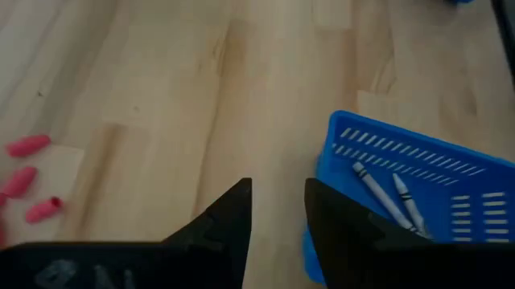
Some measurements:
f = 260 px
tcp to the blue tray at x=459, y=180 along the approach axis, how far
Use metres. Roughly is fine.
0.10 m.
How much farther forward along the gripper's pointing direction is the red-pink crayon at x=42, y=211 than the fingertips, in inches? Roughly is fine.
2 in.
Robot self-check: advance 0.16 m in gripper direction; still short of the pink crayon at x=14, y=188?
No.
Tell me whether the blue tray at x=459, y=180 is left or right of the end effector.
Right.
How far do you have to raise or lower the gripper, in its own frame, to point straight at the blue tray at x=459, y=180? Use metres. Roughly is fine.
Down by 0.05 m.
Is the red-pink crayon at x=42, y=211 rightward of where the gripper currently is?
No.
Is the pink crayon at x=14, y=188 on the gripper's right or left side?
Left.
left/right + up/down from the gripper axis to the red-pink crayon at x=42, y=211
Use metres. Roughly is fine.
Left by 0.16 m, down by 0.05 m.
